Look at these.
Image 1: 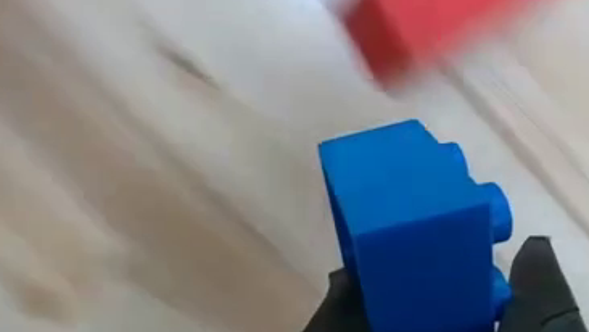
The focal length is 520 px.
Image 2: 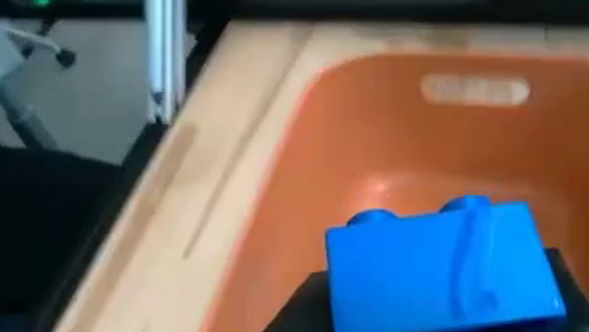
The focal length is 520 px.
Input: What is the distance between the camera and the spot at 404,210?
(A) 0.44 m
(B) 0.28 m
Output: (B)
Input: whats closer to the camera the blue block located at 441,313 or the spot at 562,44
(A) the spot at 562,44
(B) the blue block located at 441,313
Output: (B)
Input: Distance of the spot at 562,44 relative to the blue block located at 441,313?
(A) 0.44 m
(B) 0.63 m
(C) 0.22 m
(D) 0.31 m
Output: (D)
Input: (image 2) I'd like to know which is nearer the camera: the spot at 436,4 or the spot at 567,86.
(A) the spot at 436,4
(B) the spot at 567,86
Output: (B)
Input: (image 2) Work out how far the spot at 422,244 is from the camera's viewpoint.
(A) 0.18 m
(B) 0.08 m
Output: (B)
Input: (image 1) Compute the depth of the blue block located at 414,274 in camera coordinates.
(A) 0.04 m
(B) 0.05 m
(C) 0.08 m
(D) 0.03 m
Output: (C)
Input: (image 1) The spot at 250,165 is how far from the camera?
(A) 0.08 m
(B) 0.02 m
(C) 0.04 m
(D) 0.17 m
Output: (D)
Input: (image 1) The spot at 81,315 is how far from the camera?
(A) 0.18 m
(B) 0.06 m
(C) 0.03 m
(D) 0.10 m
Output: (A)
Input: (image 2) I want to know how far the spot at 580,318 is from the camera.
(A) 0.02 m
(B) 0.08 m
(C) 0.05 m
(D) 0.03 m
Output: (B)
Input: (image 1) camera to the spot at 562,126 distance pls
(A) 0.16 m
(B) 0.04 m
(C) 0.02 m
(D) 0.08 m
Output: (A)
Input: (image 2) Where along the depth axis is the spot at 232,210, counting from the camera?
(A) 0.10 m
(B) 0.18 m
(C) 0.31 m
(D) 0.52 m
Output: (C)
